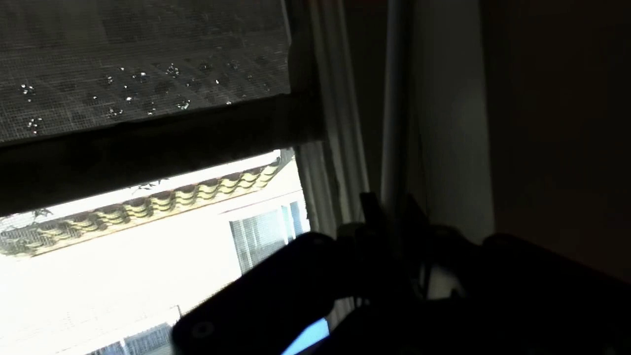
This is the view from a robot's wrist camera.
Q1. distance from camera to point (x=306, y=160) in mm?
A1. 232

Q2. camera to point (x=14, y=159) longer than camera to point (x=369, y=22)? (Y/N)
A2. N.

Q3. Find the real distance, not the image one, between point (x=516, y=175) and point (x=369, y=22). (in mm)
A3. 103

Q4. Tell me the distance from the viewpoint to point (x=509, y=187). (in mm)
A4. 173

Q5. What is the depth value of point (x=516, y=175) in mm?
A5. 173

